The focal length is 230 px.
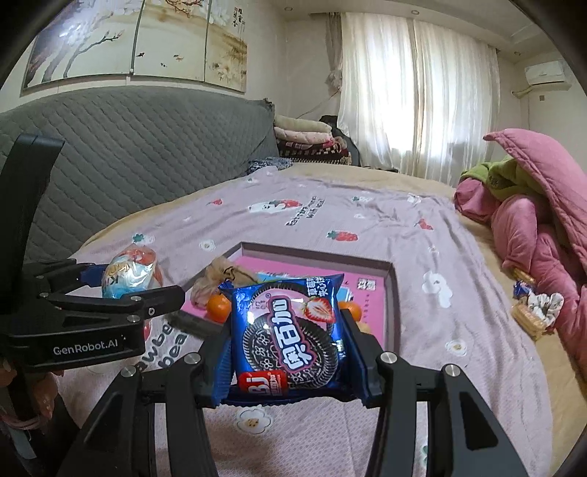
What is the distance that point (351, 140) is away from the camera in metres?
2.320

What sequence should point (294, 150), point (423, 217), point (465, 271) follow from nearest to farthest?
point (465, 271)
point (423, 217)
point (294, 150)

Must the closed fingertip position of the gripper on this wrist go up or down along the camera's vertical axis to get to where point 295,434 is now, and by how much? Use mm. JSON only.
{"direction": "down", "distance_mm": 129}

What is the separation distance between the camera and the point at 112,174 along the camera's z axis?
58.3 cm

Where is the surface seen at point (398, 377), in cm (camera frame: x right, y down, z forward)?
(3.6, 4.1, 6.2)

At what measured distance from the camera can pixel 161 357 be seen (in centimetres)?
23.1

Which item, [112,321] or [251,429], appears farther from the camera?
[251,429]

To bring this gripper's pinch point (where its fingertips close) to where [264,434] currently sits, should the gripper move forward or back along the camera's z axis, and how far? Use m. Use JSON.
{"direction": "forward", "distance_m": 0.034}

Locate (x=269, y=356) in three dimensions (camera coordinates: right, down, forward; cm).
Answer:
(-0.9, 4.1, 8.6)

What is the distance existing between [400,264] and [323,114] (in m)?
2.686

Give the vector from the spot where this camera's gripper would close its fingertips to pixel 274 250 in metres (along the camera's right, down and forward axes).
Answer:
(-0.035, -0.049, 0.318)

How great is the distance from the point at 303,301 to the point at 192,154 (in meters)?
1.128

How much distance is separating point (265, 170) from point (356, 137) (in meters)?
1.858

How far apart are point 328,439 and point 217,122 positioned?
4.694ft

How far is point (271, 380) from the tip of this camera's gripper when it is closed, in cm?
5.2

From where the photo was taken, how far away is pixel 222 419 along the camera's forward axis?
0.174m

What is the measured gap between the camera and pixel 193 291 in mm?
327

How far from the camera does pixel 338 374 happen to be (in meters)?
0.084

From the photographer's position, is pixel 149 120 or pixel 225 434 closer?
pixel 225 434

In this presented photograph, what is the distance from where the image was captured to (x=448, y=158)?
2107 mm

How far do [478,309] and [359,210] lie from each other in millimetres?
490

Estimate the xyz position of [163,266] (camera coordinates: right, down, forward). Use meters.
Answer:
(-0.261, 0.019, 0.405)

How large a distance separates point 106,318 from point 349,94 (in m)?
2.972

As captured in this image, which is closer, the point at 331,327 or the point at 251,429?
the point at 331,327

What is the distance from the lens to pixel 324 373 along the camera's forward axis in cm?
8.3

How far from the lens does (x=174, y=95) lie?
77.9 cm

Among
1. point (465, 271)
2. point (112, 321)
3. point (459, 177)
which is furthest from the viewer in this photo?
point (459, 177)
